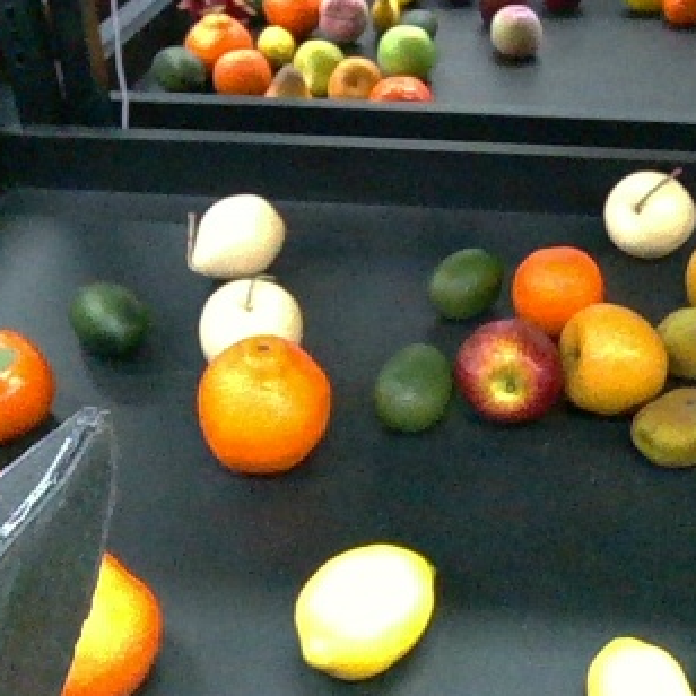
[request] Suppose the large orange @ x=559, y=281 stays put and the lemon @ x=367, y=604 gets nudged away from it. Seen from the camera, does the lemon slide right or left?
[reply] left
[request] If the large orange @ x=559, y=281 is tapped gently on its left side as the camera sees it, so it shifts a bit, are the lemon and the large orange @ x=559, y=281 further apart or closer together afterwards?
[reply] further apart
